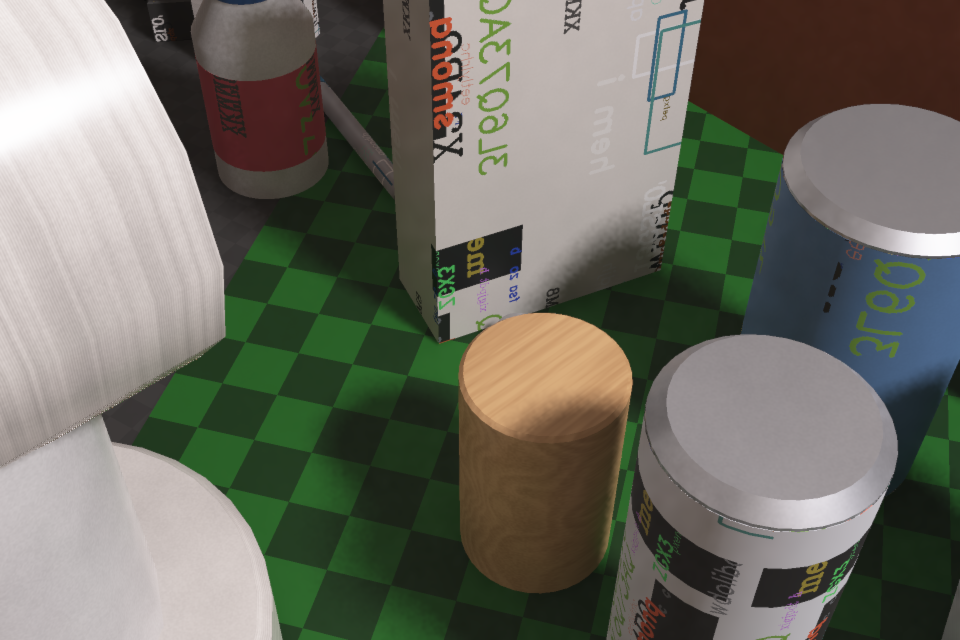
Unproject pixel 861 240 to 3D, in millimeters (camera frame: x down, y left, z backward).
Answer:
(-21, -101, -307)

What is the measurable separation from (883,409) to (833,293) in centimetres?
7.9

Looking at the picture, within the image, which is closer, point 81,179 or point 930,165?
point 81,179

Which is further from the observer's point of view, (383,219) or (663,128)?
(383,219)

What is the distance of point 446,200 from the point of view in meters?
0.392

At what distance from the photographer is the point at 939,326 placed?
0.324 metres

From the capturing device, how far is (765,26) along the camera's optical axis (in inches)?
19.52

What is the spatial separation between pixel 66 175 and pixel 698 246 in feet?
1.082

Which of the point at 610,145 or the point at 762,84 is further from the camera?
the point at 762,84

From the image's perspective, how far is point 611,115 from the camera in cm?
39.9

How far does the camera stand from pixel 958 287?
1.028 feet

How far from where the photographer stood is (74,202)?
0.192m

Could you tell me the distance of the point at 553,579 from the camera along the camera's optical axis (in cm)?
36.0

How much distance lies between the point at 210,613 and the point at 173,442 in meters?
0.100

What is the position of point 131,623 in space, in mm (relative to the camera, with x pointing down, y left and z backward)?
(77, 88, -295)

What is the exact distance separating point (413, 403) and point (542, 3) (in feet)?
0.490

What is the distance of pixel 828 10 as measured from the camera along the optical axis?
46.8 centimetres
